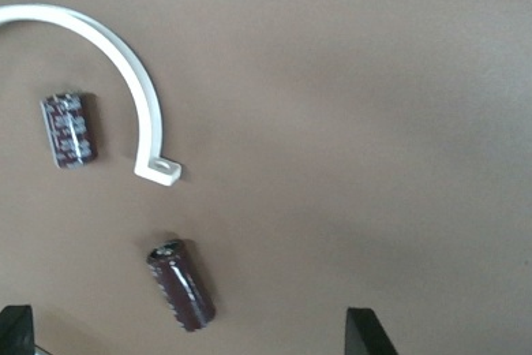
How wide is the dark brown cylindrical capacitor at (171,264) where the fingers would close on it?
2.8cm
